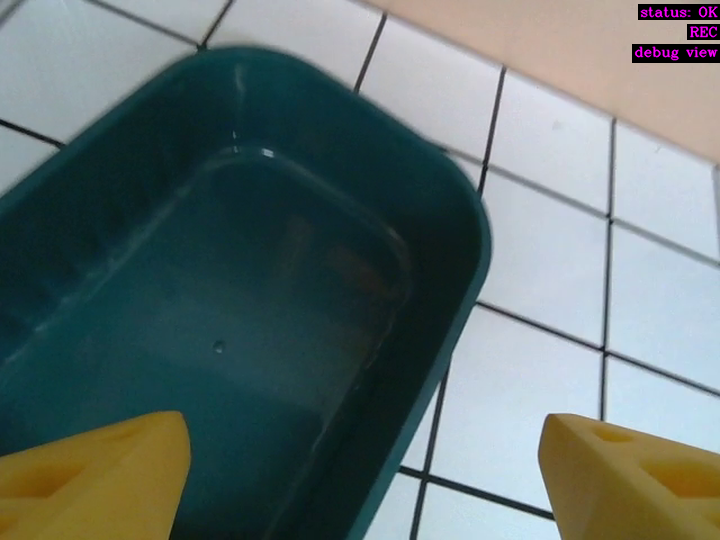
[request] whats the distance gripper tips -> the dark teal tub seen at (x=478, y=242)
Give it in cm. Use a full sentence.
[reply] From the fingertips, the distance to the dark teal tub seen at (x=478, y=242) comes to 13.3 centimetres.
